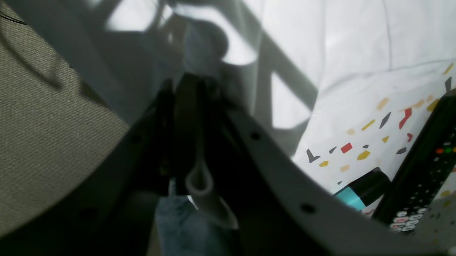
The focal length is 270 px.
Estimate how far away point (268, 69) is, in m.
0.17
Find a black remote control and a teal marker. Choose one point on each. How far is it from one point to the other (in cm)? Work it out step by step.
Black remote control: at (433, 158), depth ≈ 24.7 cm
Teal marker: at (360, 191), depth ≈ 24.3 cm
Gap in the image plane ≈ 7.5 cm
Depth gap = 24.7 - 24.3 = 0.4 cm
Straight-line distance = sqrt(gap in the image plane^2 + depth gap^2) = sqrt(7.5^2 + 0.4^2) = 7.5 cm
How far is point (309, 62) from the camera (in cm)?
18.1
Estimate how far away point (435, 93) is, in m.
0.24
